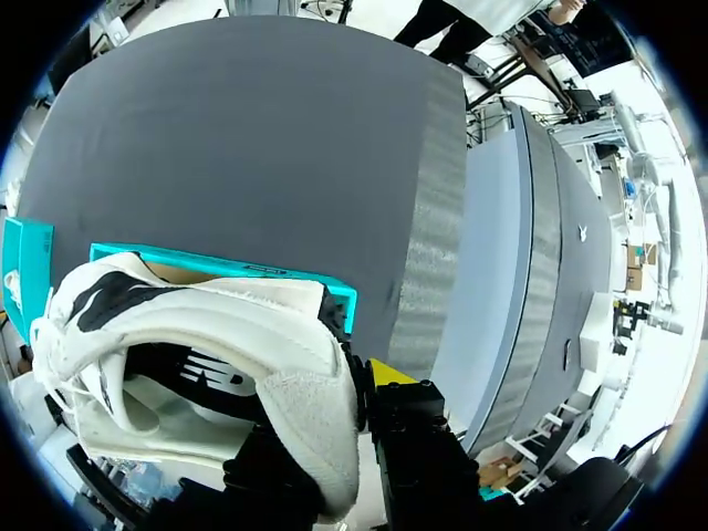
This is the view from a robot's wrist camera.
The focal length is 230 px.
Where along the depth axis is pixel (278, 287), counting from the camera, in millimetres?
About 113mm

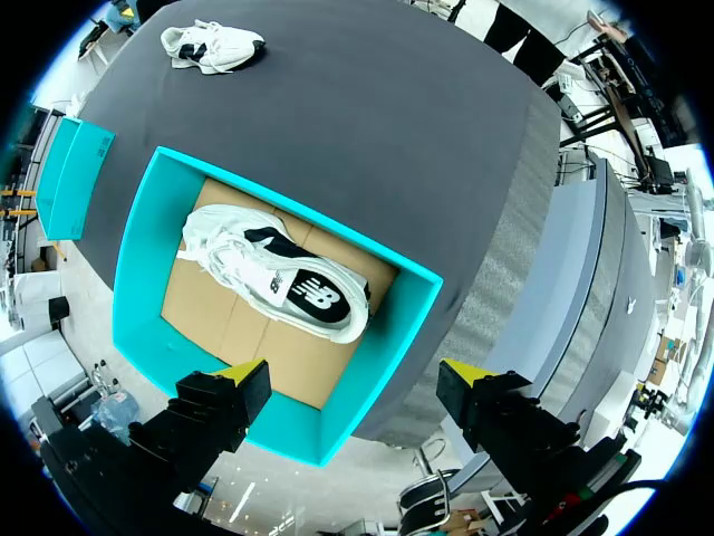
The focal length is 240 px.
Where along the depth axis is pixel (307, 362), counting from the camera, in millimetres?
About 362mm

